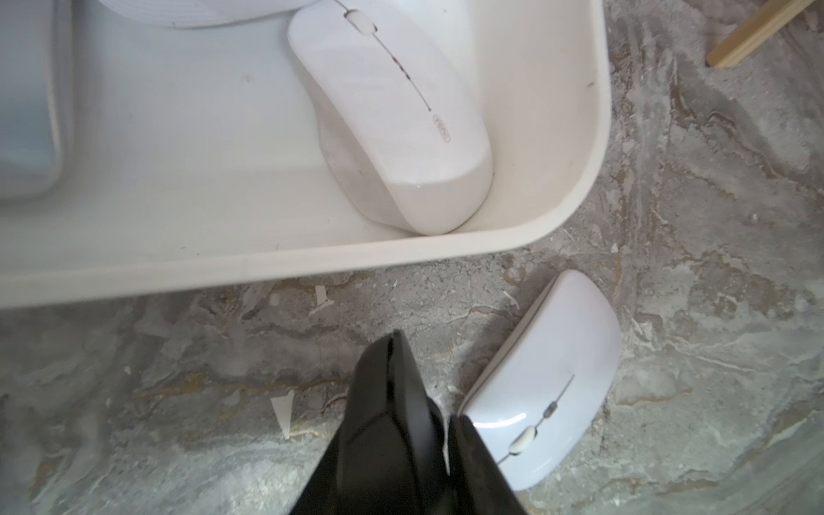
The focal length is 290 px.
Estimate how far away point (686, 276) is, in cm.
19.6
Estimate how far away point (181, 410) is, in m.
0.114
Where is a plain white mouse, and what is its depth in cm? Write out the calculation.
Position in the image: (404, 140)
Edges: (322, 150), (456, 73)
Size in the image = √((456 − 322)² + (150 − 73)²) = 155 px
Actual size ≈ 6.4 cm
Distance = focal length × actual size ÷ size in the image = 290 × 6.4 ÷ 155 = 12.0 cm
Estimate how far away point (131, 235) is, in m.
0.110
